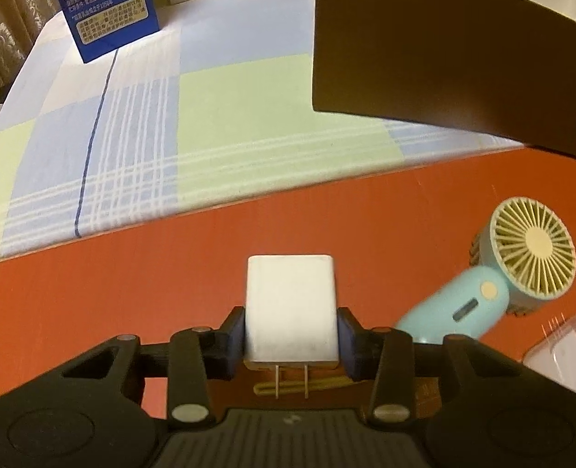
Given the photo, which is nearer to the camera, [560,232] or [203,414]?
[203,414]

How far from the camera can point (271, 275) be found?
148 mm

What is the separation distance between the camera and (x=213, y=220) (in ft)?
0.648

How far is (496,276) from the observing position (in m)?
0.146

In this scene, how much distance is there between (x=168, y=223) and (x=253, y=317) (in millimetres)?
92

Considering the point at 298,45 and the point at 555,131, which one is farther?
the point at 298,45

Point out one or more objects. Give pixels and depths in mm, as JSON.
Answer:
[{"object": "white plug charger", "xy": [289, 307], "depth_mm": 140}, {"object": "teal hand fan", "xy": [513, 274], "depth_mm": 146}, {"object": "red table", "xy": [116, 288], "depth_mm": 177}, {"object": "brown open-top box", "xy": [462, 67], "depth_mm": 182}, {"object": "checked cloth", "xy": [139, 132], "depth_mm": 232}]

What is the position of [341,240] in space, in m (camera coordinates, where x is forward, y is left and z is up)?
(0.191, -0.030, -0.004)

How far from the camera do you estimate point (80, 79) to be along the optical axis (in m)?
0.271

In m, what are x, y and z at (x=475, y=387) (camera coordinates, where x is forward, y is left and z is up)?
(0.063, -0.042, -0.034)

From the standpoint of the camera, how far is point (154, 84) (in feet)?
0.850

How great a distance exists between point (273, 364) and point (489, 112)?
0.223 metres

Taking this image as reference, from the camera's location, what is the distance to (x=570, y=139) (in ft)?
0.684

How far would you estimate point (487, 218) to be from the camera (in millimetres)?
198

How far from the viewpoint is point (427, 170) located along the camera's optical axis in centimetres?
21.5

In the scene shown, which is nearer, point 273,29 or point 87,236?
point 87,236

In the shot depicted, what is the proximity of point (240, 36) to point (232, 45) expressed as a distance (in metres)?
0.018

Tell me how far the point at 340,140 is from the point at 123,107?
6.96 inches
